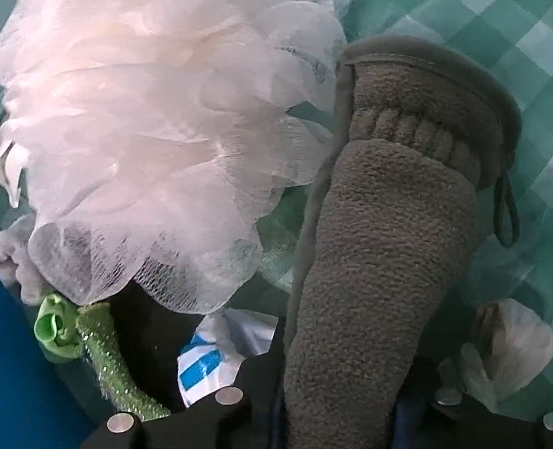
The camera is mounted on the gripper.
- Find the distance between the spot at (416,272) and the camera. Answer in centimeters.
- Somewhere near 8.1 cm.
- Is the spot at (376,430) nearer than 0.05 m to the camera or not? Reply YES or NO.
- NO
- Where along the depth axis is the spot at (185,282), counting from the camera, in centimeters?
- Looks like 12.9 cm.
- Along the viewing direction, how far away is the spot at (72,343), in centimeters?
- About 17.2 cm.
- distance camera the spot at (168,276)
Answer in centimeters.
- About 12.7 cm from the camera.
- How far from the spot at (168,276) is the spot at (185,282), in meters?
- 0.007 m or so.
